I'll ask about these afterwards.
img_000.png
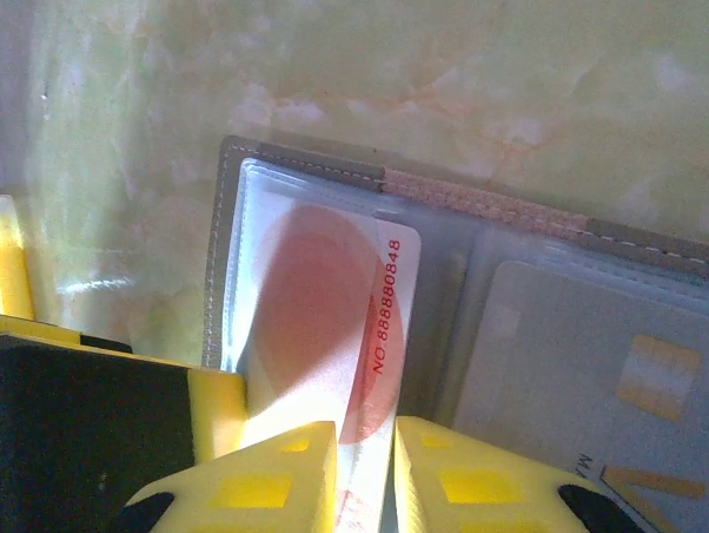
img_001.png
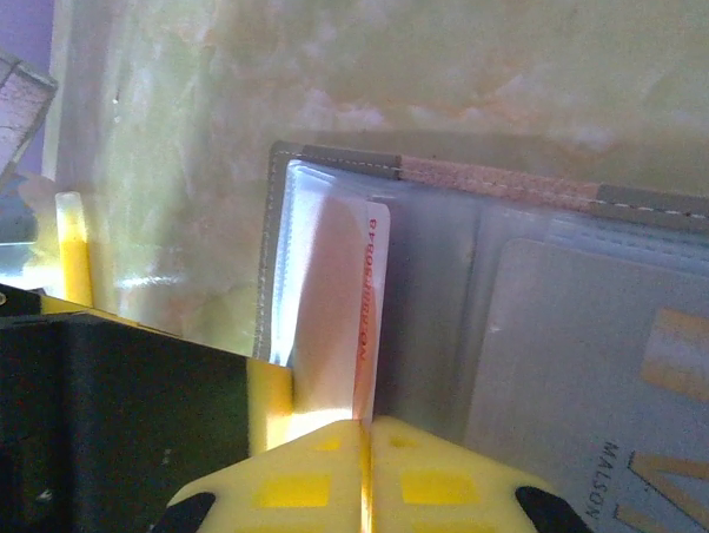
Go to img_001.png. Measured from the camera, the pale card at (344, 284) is 12.6 centimeters away.
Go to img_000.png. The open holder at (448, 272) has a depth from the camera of 9.5 centimeters.
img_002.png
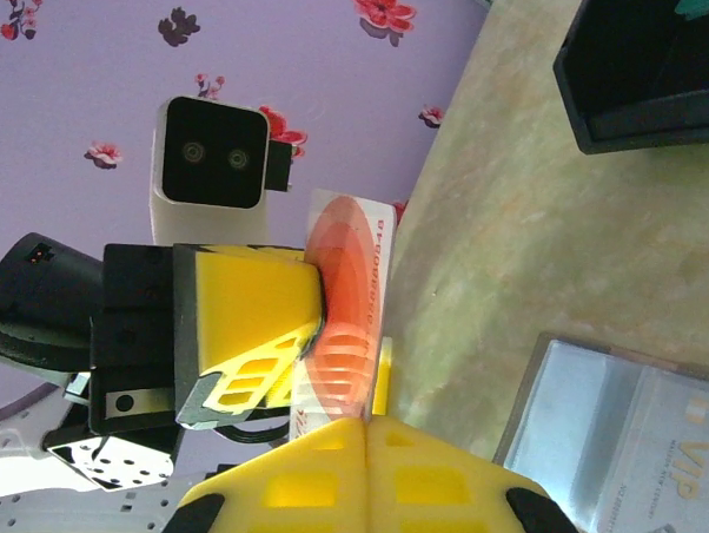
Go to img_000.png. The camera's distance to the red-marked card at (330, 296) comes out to 10.7 centimeters.
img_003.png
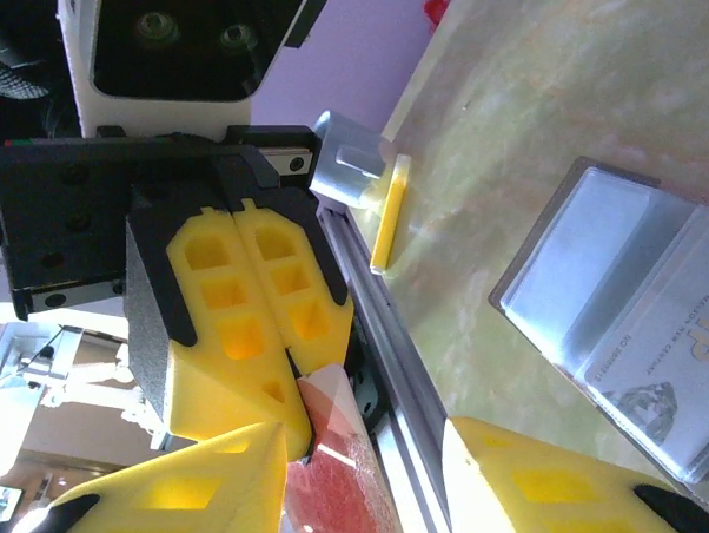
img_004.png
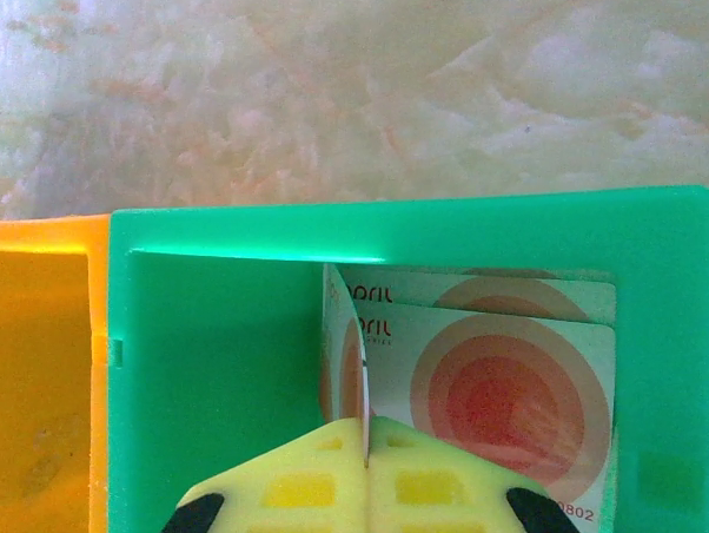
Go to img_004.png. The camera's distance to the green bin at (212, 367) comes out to 12.4 centimeters.
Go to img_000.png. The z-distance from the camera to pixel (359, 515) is 10.6 centimeters.
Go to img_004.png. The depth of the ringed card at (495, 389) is 12.6 centimeters.
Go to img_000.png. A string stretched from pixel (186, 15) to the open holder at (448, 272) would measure 13.3 centimeters.
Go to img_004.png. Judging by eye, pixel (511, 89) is 13.8 centimeters from the camera.
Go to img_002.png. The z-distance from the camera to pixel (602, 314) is 29.4 centimeters.
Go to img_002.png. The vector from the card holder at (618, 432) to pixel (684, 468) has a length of 3.5 centimeters.
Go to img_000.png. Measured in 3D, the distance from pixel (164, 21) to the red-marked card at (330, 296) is 13.1 centimeters.
